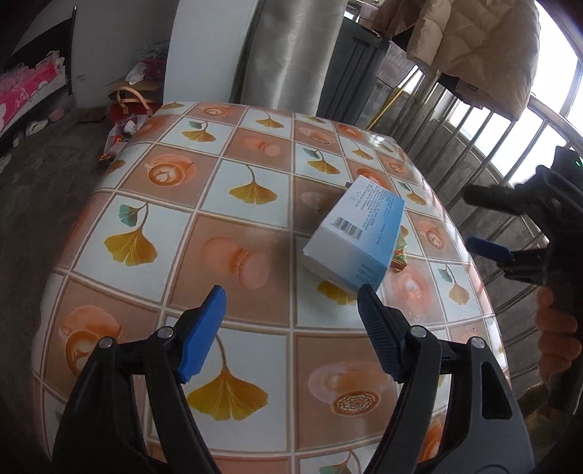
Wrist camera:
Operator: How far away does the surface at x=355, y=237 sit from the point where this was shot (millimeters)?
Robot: 189
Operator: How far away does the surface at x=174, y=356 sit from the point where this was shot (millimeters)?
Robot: 64
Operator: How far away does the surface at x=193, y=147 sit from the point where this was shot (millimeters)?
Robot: 264
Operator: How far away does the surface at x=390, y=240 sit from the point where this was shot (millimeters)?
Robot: 201
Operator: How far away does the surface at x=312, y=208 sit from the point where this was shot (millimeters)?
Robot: 259
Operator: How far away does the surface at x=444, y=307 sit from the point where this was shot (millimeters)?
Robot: 224
